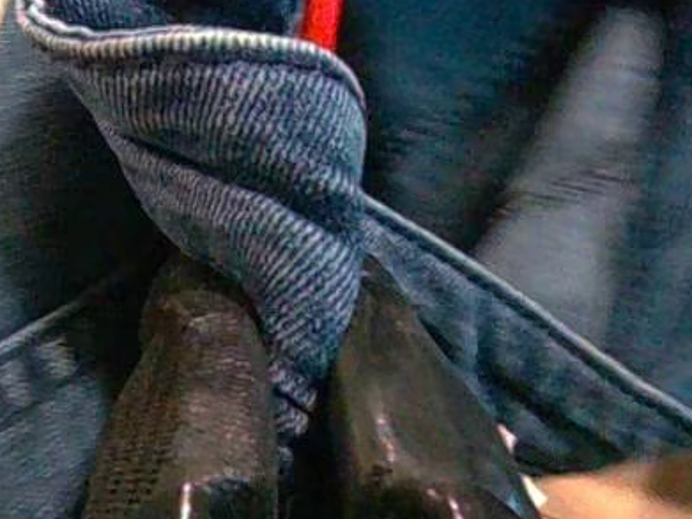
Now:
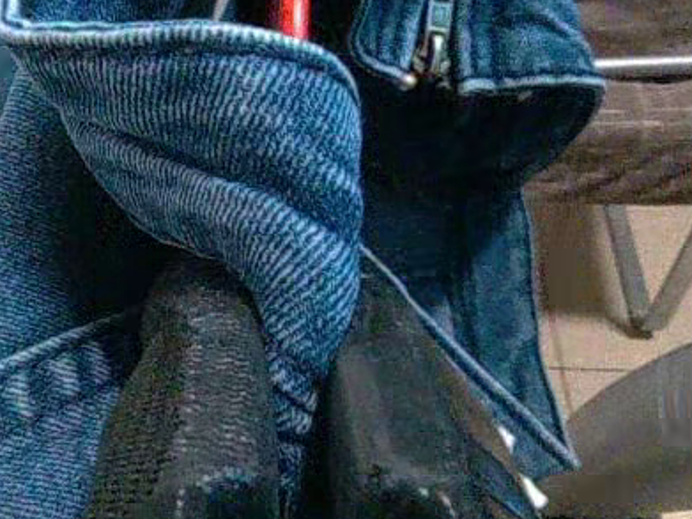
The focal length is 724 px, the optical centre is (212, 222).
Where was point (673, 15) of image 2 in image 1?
out of view
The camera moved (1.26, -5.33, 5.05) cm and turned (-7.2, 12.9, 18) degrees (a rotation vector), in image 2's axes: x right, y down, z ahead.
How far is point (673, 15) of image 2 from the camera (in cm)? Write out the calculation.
Same point in image 1: out of view, so can't triangulate
Depth: about 74.2 cm
